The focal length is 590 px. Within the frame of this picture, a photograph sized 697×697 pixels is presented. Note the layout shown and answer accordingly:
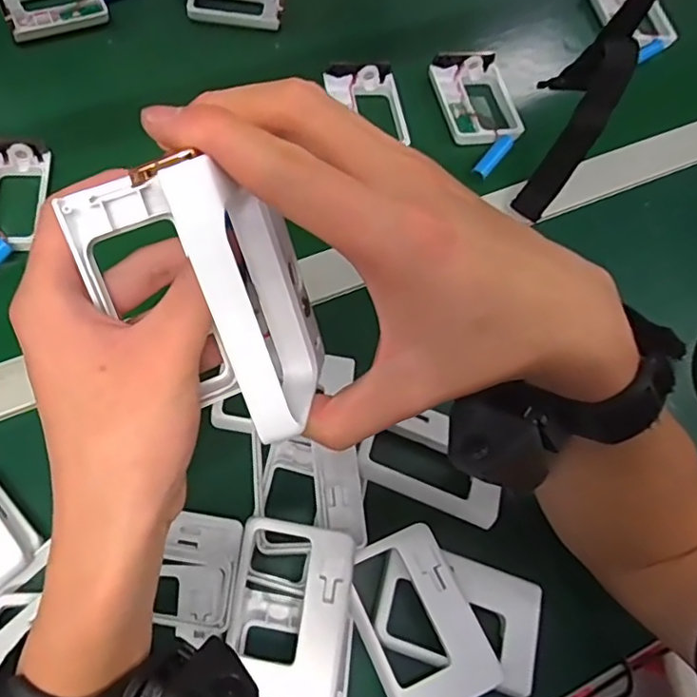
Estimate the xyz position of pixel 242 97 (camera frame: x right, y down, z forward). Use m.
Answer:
(-0.033, -0.075, 0.173)

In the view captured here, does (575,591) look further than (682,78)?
No

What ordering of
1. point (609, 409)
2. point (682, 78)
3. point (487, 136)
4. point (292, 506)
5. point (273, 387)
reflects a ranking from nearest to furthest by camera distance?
point (273, 387) < point (609, 409) < point (292, 506) < point (487, 136) < point (682, 78)

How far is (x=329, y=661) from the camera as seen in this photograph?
329mm

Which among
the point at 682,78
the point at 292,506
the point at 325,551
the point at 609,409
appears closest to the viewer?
the point at 609,409

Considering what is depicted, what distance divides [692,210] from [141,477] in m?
0.539

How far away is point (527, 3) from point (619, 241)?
56.6cm

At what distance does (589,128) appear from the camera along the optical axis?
446 millimetres

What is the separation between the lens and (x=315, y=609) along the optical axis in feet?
1.097

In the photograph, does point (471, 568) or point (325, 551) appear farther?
point (471, 568)

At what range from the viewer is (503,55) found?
1.081 meters

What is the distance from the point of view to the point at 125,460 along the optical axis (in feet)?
0.594

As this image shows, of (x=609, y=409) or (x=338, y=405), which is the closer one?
(x=338, y=405)

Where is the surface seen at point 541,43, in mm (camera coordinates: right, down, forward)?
(303, -493, 1004)

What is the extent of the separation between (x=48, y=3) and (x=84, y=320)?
534mm

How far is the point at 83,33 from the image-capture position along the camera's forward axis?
0.552 meters

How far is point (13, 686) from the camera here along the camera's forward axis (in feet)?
0.608

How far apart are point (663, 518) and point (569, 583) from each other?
9.5 centimetres

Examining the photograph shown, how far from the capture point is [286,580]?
363mm

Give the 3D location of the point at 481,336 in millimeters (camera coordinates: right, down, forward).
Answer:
(40, -4, 195)

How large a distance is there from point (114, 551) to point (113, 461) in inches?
1.12

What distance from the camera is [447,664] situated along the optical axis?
1.158ft

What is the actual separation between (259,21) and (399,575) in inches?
21.14
